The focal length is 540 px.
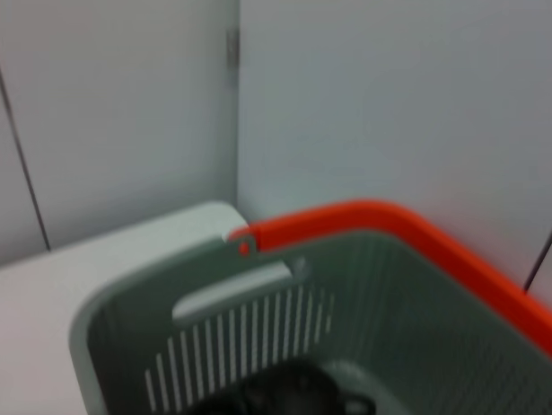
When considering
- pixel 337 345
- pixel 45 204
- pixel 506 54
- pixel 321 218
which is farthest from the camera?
pixel 45 204

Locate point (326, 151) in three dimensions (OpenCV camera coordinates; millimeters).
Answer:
(50, -55, 535)

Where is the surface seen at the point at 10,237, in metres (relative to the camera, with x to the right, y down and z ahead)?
(-0.302, 0.034, 0.628)

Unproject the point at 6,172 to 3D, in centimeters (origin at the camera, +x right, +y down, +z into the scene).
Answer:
(-28.3, -3.7, 58.2)

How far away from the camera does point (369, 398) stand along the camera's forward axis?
0.439 metres

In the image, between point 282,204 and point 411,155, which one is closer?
point 411,155

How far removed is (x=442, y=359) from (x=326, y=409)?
0.309 feet

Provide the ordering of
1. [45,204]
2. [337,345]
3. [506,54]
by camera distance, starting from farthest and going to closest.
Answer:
[45,204] > [337,345] > [506,54]

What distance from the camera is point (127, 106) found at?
0.613 meters

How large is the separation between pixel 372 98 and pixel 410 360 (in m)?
0.218

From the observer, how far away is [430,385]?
1.393 ft

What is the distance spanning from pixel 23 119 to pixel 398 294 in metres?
0.406

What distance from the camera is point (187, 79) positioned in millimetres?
631

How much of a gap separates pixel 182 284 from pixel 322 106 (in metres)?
0.241

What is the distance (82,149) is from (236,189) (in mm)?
223

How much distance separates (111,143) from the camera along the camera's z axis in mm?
630

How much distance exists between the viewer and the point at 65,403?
491 millimetres

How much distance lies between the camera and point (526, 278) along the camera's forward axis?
0.370 meters

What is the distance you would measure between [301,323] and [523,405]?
178 mm

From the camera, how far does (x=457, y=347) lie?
385 millimetres

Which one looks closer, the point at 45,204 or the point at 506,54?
the point at 506,54

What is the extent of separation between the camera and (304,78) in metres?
0.541
